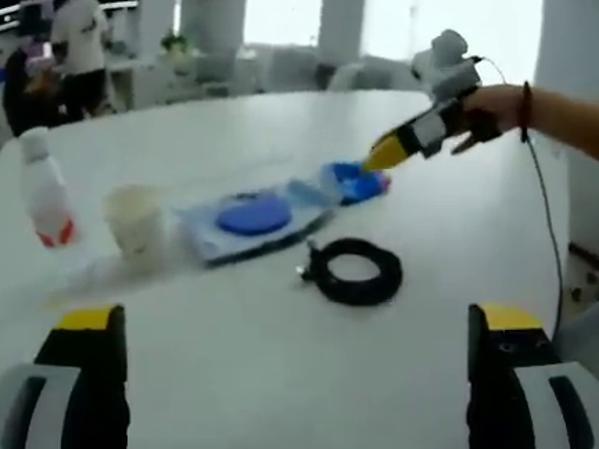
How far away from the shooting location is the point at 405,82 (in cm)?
229.4

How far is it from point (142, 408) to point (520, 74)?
2508 mm

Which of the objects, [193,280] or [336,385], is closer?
[336,385]

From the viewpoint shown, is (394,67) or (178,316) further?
(394,67)

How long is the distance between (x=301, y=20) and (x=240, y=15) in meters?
1.395

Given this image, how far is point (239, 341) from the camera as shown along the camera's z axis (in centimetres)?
25.1

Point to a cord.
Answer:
[549, 223]

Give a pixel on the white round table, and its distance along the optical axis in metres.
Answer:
(255, 401), 0.204 metres

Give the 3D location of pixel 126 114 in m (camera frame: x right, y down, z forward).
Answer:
(-0.569, -0.343, 0.795)

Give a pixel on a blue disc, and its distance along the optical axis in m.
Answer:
(248, 221), 0.382 m

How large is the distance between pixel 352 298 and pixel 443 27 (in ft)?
8.302

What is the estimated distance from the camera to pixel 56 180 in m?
0.202

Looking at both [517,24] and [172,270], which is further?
[517,24]

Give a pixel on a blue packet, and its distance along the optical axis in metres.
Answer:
(355, 182), 0.495 metres

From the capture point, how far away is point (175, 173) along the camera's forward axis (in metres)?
0.493

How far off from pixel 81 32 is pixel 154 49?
309.3 centimetres

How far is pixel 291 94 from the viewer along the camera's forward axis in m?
1.159

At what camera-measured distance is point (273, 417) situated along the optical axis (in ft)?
0.635

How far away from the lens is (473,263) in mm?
362

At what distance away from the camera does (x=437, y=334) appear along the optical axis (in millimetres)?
268

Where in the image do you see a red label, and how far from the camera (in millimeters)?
(63,233), 218 millimeters

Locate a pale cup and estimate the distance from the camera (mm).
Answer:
(135,223), 257 mm

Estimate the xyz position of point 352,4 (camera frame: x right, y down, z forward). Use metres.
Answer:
(0.554, -2.159, 2.299)
